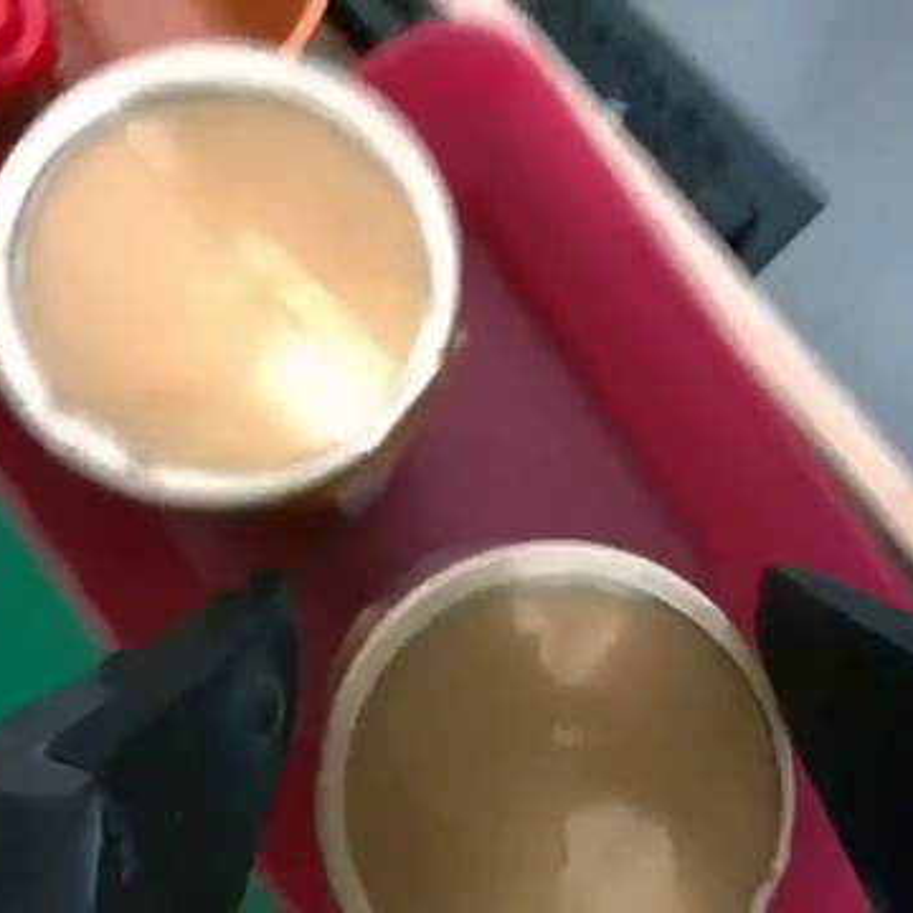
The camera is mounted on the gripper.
TCP correction for the tan round jar at (556,736):
right by 0.0 in; down by 0.3 in
